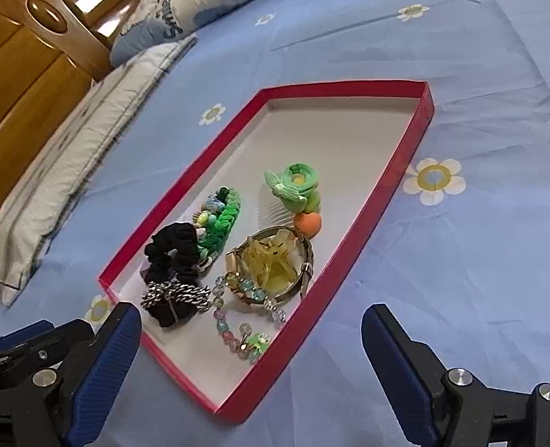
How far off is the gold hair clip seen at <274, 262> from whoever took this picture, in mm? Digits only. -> 227
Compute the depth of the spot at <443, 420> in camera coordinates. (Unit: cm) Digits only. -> 6
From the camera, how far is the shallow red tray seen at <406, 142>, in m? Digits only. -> 0.24
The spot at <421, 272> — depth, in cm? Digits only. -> 19
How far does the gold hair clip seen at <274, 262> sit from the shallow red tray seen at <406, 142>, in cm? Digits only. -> 13
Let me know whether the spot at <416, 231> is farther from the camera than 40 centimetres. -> no
